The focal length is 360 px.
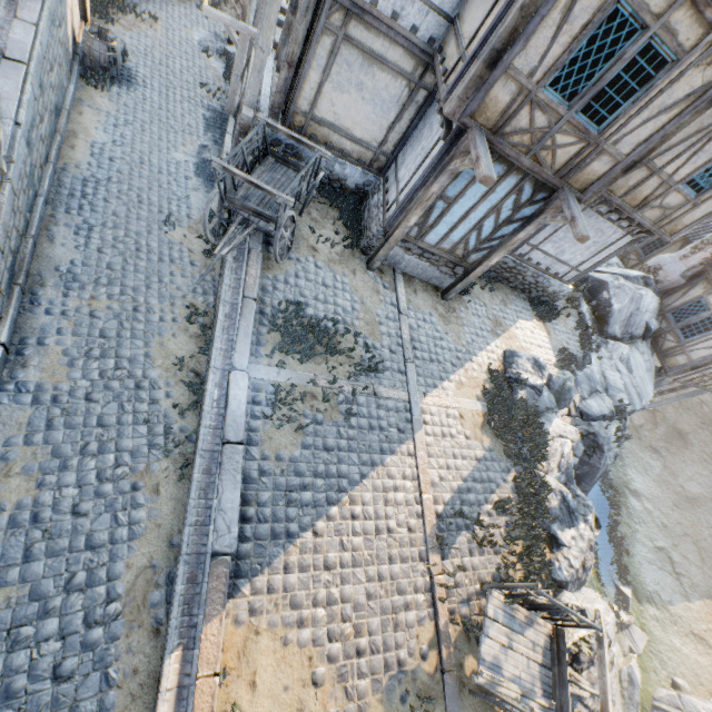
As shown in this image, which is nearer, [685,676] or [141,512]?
[141,512]

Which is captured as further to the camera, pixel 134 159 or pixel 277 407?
pixel 134 159

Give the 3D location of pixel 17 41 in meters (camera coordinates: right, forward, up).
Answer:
(-7.07, 7.43, 6.56)

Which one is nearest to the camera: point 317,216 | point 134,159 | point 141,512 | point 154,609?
point 154,609

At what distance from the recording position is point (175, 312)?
8.40 meters

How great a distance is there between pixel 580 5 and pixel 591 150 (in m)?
2.55

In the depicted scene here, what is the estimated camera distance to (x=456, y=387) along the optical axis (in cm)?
944

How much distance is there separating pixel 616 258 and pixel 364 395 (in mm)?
18872

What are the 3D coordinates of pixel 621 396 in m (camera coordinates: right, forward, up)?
(9.43, 12.66, -1.44)

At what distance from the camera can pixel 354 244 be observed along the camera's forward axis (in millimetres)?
9602

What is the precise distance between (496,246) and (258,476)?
7.79m

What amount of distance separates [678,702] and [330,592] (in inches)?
1059

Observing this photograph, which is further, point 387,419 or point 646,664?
point 646,664

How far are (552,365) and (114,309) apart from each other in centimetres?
1235

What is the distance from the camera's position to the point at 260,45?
7.58 metres

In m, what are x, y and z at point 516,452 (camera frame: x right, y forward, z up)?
(4.16, 9.20, -2.49)

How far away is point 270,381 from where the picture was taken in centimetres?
702

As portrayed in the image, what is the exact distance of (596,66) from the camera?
5.90 m

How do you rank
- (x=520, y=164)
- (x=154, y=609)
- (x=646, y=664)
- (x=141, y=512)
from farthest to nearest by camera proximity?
(x=646, y=664) > (x=520, y=164) > (x=141, y=512) > (x=154, y=609)

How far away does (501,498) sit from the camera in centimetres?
843

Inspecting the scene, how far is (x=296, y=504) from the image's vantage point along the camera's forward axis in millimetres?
6250

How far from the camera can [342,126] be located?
8969 millimetres

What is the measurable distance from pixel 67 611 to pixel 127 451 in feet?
7.58
